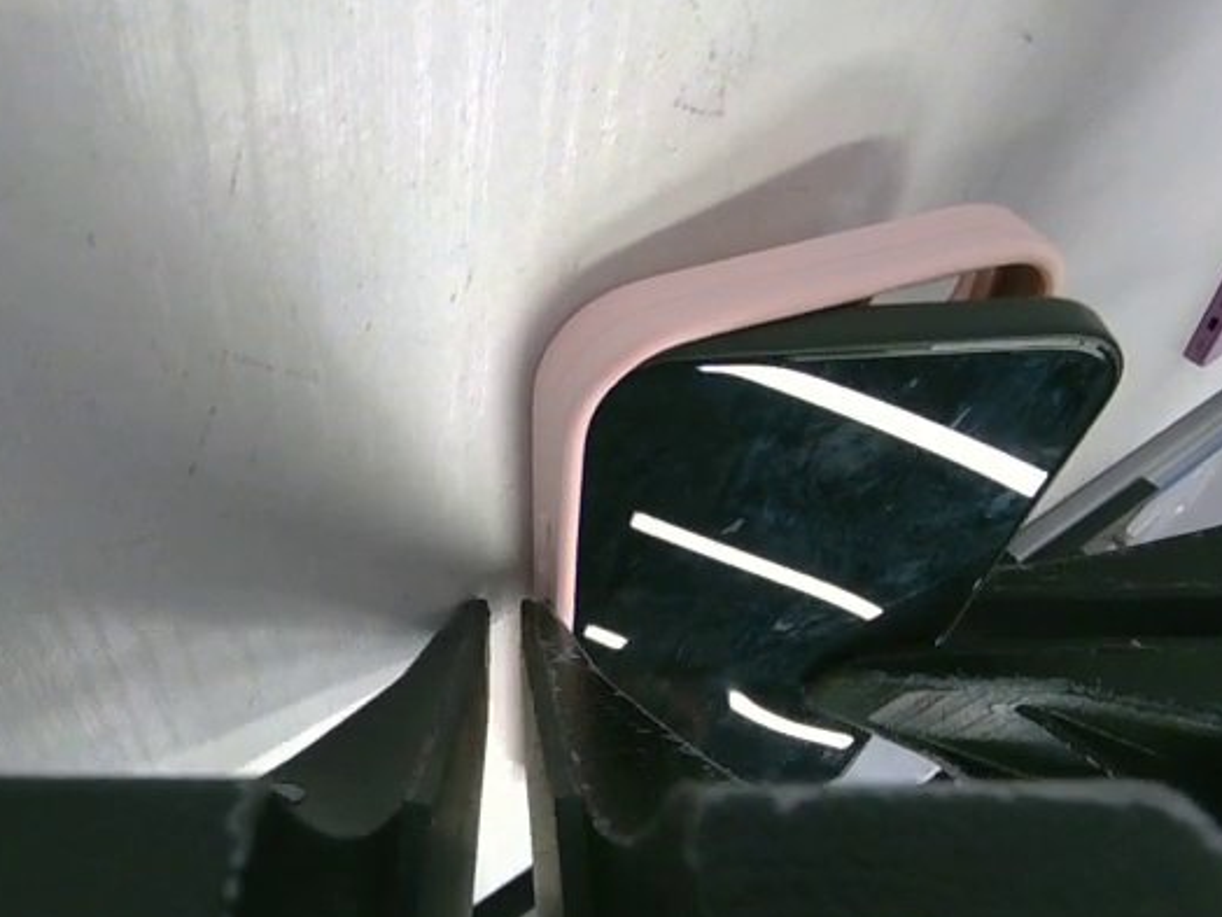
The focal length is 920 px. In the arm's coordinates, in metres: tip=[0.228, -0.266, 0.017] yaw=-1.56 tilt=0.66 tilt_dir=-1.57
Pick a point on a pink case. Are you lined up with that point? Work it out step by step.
Pink case: pixel (980, 243)
Spot straight below the gripper: (498, 615)
Gap right in the picture ≈ 0.065 m
Gap up in the picture ≈ 0.055 m
Picture right, in the arm's axes = (cos(yaw), sin(yaw)) = (cos(-1.56), sin(-1.56)) = (0.011, -1.000)
Picture up, in the arm's axes = (-sin(yaw), cos(yaw)) = (1.000, 0.011)
Move = gap right * picture right + gap up * picture up = 0.065 * (0.011, -1.000) + 0.055 * (1.000, 0.011) = (0.056, -0.064) m
Target = tip + move = (0.228, -0.266) + (0.056, -0.064) = (0.284, -0.330) m
Length of the move = sqrt(0.056^2 + (-0.064)^2) = 0.085 m
Lined up (within 0.02 m)? 0.085 >= 0.02, so no
